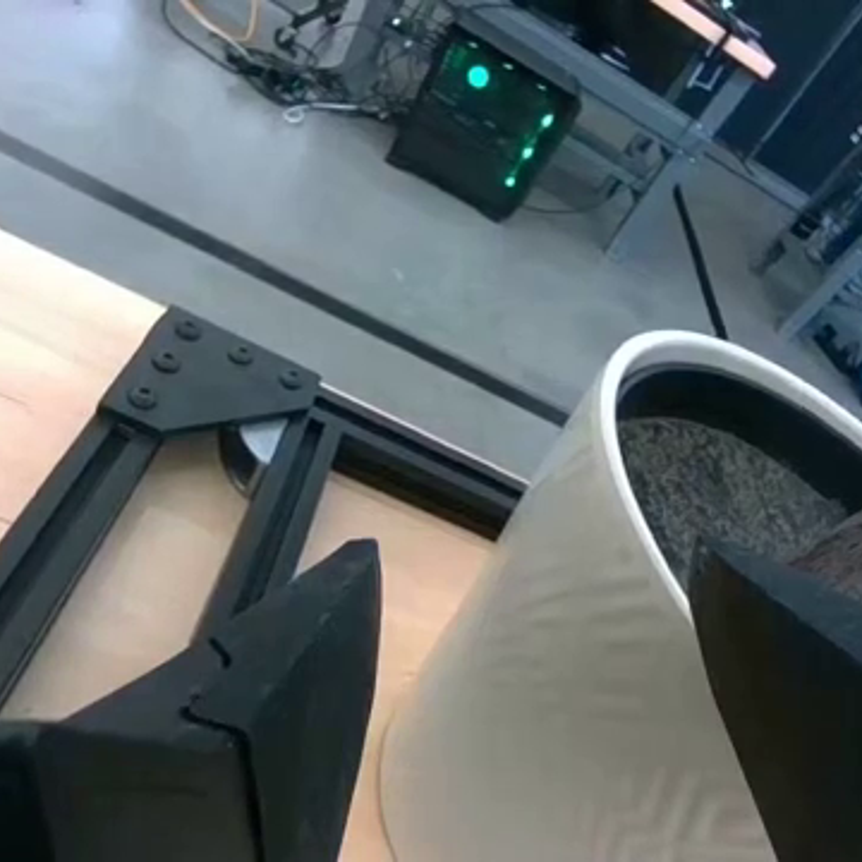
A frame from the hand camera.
* **gripper-frame in-plane gripper move to the plant pot at pixel 556,745:** right: 0.007 meters, down: 0.049 meters
* **fingertip plane to the plant pot at pixel 556,745:** 0.021 meters
